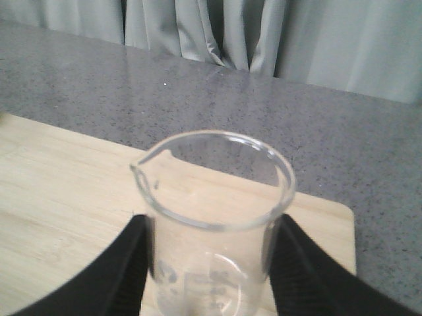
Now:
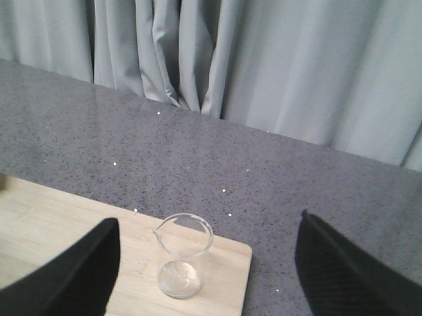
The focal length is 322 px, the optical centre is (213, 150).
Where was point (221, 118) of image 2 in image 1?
[275, 76]
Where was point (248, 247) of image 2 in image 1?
[346, 208]
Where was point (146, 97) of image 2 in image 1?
[184, 56]
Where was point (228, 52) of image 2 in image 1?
out of view
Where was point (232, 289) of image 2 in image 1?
hidden
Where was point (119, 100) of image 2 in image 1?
[151, 58]
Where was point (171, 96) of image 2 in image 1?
[213, 52]
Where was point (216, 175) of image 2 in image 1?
[276, 128]
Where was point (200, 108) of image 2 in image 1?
[249, 66]
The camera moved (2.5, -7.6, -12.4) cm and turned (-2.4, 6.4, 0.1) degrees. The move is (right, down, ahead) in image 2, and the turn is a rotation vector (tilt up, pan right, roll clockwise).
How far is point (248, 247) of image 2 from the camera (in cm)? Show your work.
In image 1: (346, 208)
Lens distortion: small
Without the rotation = (346, 208) rotated by (2.4, -6.4, -0.1) degrees = (305, 192)
Parallax in x = 305 - 248 = 57 px
Pixels from centre = 305 - 213 = 92 px
Depth = (focal length × move right - pixels from centre × move ahead) / parallax = (322 × 2.5 - 92 × (-12.4)) / 57 = (805 - (-1140.8)) / 57 = 1945.8 / 57 = 34.1 cm
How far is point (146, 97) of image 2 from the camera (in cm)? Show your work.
In image 1: (184, 56)
Lens distortion: small
Without the rotation = (184, 56) rotated by (2.4, -6.4, -0.1) degrees = (146, 40)
Parallax in y = 40 - 97 = -57 px
Pixels from centre = 40 - 150 = -110 px
Depth = (focal length × move down - pixels from centre × move ahead) / parallax = (322 × (-7.6) - (-110) × (-12.4)) / (-57) = (-2447.2 - 1364) / (-57) = -3811.2 / (-57) = 66.9 cm
